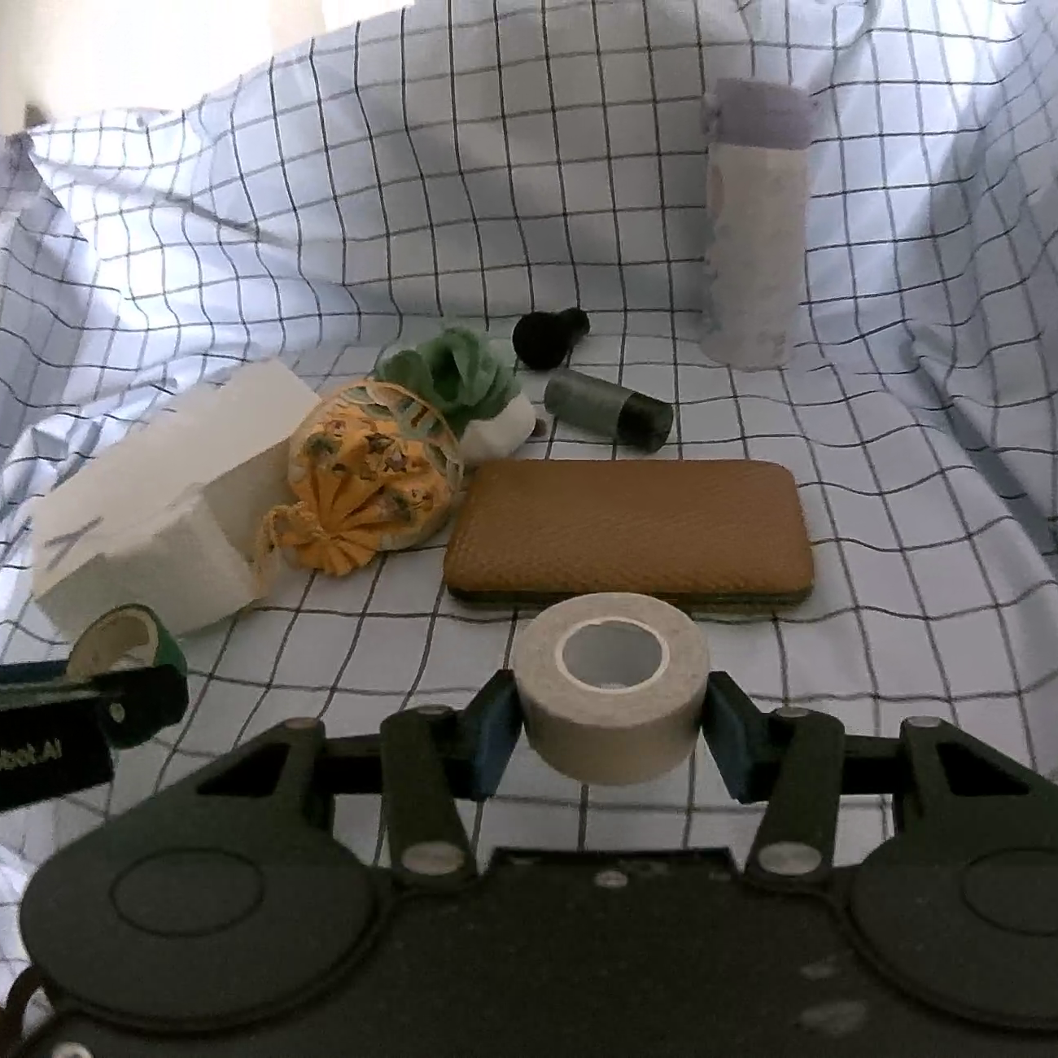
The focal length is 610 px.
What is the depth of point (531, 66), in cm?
31.3
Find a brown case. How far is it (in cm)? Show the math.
Location: (633, 527)
Endpoints: (451, 527), (810, 538)
Span in pixels = √((810 − 451)² + (538 − 527)²) = 359 px
Real span ≈ 15.0 cm
Depth = focal length × real span / span in pixels = 610 × 15.0 / 359 = 25.5 cm
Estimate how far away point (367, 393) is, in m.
0.247
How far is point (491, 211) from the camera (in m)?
0.376
